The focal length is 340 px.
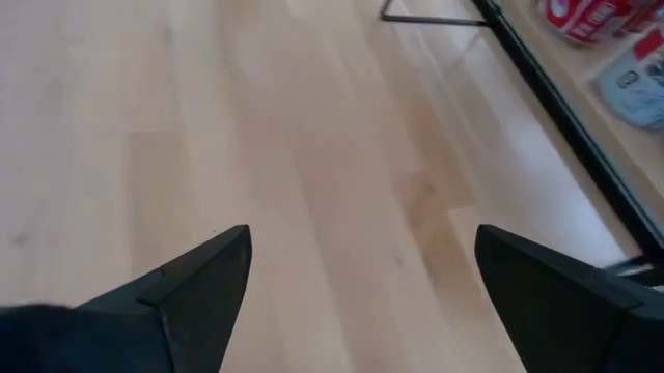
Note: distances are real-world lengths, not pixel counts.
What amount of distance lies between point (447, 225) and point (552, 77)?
0.510ft

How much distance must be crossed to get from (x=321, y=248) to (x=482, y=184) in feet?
0.668

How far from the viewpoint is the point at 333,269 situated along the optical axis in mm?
280

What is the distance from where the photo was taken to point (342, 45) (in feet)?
1.384

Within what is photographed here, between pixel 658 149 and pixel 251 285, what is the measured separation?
303 mm

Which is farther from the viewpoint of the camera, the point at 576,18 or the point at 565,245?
the point at 565,245

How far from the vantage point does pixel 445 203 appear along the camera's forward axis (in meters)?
0.345

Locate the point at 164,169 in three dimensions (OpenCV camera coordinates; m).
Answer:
(-0.141, -0.013, 0.283)

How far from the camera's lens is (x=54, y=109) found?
0.283 meters

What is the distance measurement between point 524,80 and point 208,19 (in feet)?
1.453

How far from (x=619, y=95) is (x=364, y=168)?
0.668 feet

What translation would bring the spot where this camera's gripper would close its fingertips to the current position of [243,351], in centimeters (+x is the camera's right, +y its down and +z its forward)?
(-7.2, 9.9, 12.5)

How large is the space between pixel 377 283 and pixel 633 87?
230 mm

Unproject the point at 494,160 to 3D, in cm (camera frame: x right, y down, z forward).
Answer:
(19.3, -2.9, 39.4)

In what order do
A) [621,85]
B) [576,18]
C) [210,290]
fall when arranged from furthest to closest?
[576,18], [621,85], [210,290]

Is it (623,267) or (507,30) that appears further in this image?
(507,30)

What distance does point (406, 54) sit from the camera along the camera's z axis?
0.447m

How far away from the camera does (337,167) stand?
330 millimetres

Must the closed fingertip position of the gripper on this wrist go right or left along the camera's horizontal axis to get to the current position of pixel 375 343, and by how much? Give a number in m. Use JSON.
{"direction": "right", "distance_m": 0.024}

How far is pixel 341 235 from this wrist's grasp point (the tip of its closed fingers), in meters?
0.189

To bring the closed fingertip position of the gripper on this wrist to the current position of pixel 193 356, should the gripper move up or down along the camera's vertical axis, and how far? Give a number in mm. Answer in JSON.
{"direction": "down", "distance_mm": 18}

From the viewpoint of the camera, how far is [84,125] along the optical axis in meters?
0.283

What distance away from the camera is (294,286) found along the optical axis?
0.265 meters

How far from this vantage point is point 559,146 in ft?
1.440

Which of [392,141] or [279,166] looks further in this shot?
[392,141]

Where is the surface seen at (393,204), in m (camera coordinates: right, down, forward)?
(0.061, 0.019, 0.327)

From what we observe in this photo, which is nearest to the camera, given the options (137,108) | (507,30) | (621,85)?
(621,85)
